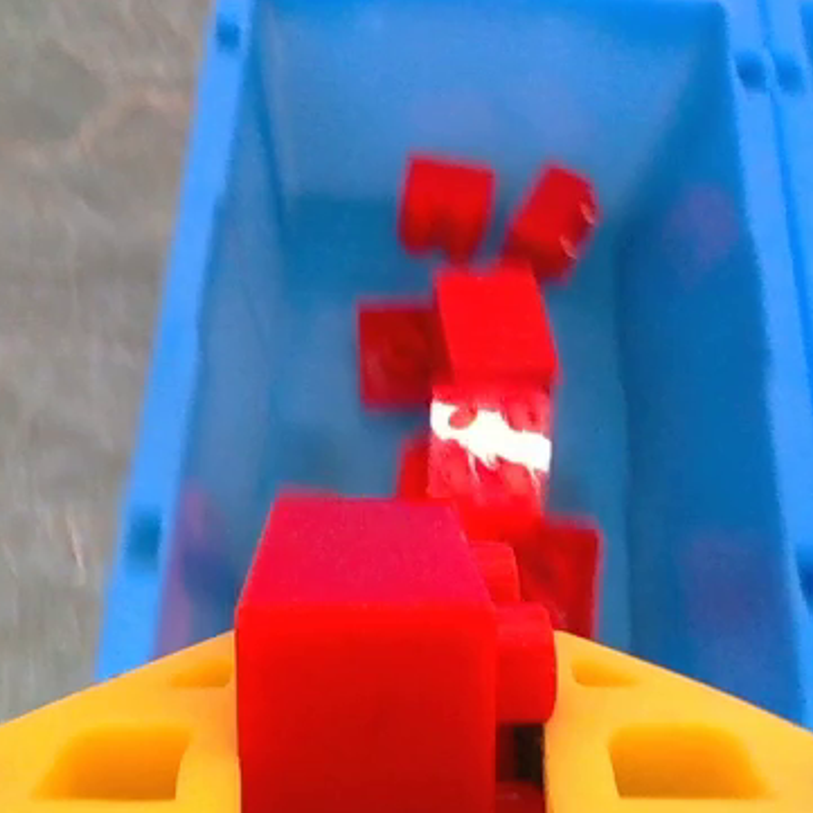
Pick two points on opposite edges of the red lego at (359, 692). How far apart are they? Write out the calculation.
Physical span ≈ 1.8 cm
Edges: (237, 692), (498, 692)
Apparent span = 498 − 237 = 261 px
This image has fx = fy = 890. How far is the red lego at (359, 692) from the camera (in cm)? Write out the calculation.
Distance from the camera = focal length × physical span ÷ apparent span = 890 × 1.8 ÷ 261 = 6.1 cm
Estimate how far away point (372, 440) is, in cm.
30.6
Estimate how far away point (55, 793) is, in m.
0.07
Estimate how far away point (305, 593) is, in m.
0.06
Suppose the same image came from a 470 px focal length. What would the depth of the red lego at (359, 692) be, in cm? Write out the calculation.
Distance from the camera = focal length × physical span ÷ apparent span = 470 × 1.8 ÷ 261 = 3.2 cm
